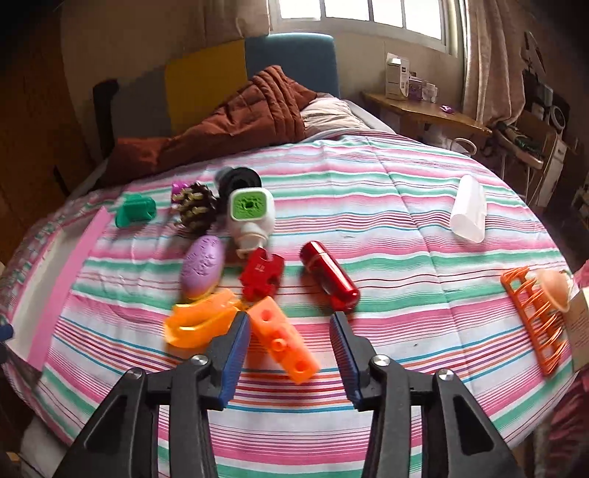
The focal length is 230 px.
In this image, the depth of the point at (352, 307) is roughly 17.3 centimetres.
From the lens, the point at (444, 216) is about 25.0 centimetres away.
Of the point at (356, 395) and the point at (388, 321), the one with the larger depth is the point at (388, 321).
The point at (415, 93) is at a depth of 80.6 centimetres.
